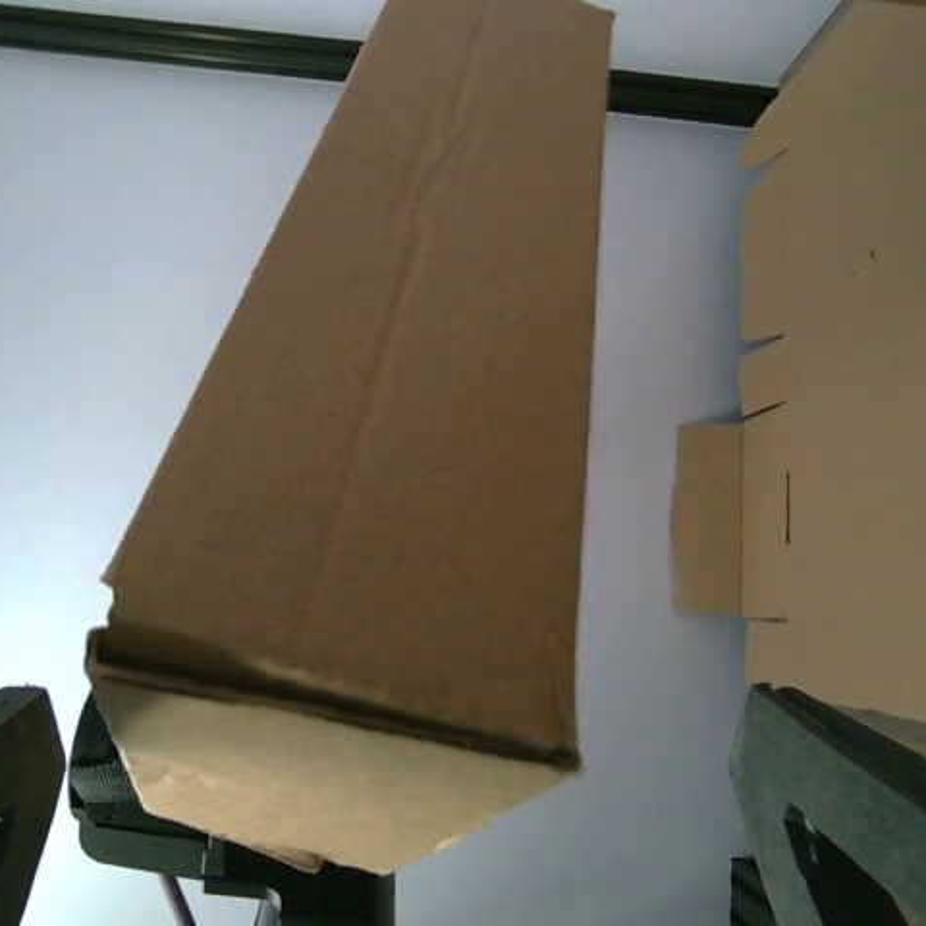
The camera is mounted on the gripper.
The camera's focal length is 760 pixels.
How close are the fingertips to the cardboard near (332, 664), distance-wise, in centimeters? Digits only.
2.8

